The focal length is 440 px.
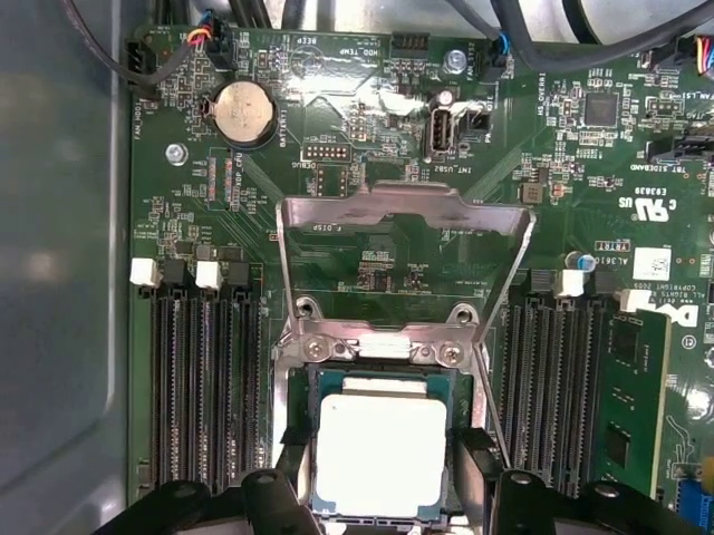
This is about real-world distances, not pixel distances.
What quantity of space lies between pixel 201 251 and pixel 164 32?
0.251 ft

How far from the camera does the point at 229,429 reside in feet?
0.518

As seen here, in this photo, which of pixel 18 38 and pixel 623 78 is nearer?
pixel 18 38

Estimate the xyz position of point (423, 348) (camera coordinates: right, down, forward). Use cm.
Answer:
(2.3, 2.6, 15.2)

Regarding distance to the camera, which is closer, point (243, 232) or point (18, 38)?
point (18, 38)

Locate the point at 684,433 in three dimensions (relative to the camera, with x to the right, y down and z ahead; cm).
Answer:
(12.1, 5.9, 16.0)

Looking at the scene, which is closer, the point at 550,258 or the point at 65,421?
the point at 65,421

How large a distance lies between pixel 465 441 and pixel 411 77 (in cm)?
12.1

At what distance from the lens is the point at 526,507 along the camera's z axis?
3.51 inches

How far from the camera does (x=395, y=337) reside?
5.95 inches

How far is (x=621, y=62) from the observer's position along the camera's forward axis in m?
0.152

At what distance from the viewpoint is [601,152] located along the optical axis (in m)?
0.154

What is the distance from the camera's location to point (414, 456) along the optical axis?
0.484 feet

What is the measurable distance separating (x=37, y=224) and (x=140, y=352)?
2.33 inches

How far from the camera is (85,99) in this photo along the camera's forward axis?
0.130 metres

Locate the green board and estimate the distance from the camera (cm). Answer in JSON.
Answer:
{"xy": [335, 112], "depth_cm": 15.3}

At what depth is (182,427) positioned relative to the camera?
0.158 meters

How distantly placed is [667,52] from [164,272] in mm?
182
